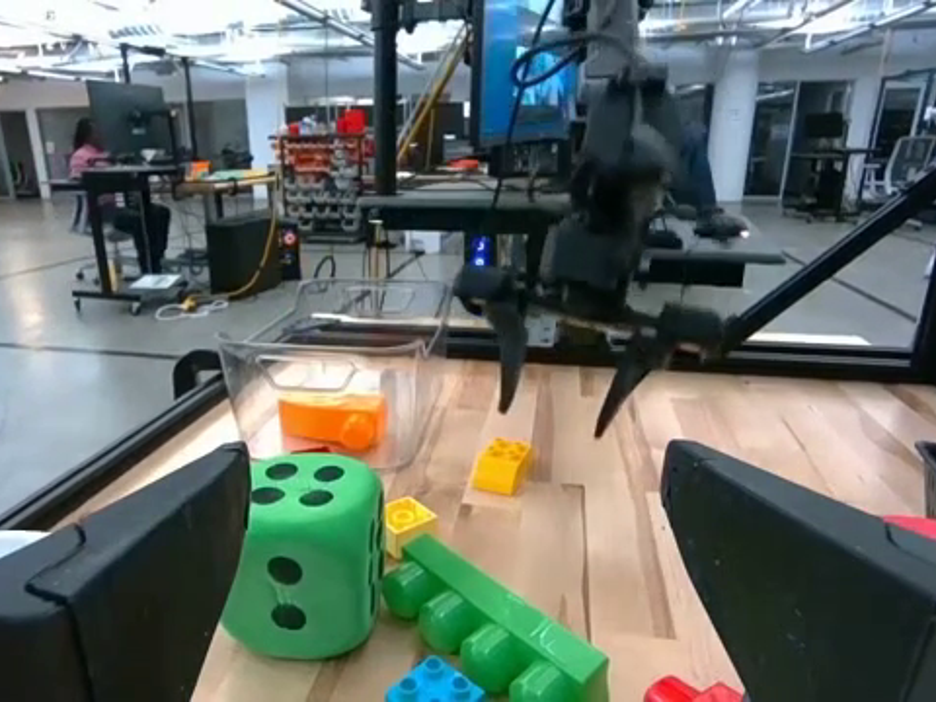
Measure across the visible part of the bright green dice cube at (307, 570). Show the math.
Physical size ≈ 10.4 cm
Opposite edges: (291, 657), (330, 454)
Size in pixels = √((330 − 291)² + (657 − 454)²) = 207 px
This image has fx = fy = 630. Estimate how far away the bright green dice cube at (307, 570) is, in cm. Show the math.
Depth = focal length × physical size ÷ size in pixels = 630 × 10.4 ÷ 207 = 31.7 cm
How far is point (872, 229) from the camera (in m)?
0.64
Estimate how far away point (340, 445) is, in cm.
52.1
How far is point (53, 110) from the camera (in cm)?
526.5
